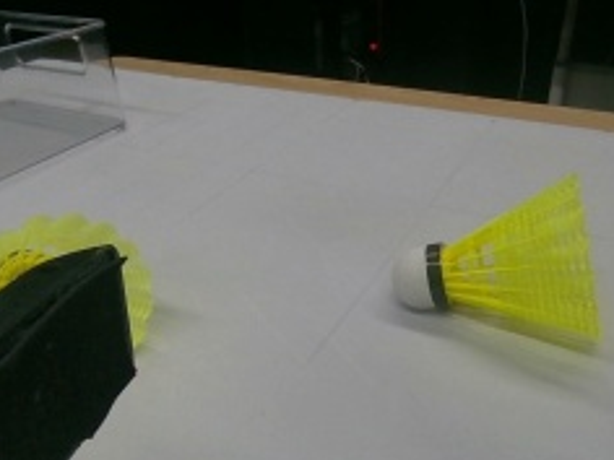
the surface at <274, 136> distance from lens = 0.41 m
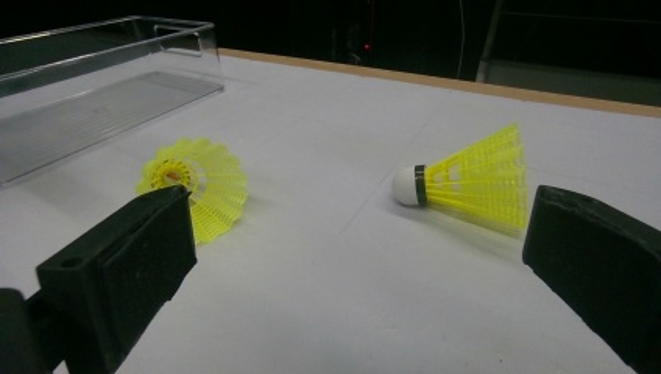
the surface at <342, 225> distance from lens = 0.22 m
